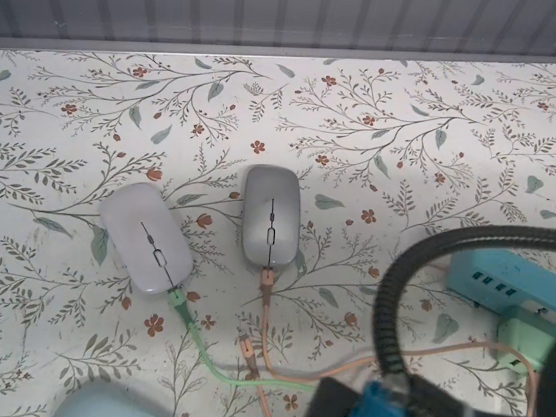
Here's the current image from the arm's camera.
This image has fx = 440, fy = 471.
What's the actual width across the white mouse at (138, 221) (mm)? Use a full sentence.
In reality, the white mouse at (138, 221) is 54 mm wide.
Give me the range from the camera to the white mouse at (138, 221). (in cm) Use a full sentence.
Along the camera's viewing axis, the white mouse at (138, 221) is 39.4 cm out.
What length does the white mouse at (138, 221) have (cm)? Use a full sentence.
The true length of the white mouse at (138, 221), not its pixel size, is 10.4 cm.
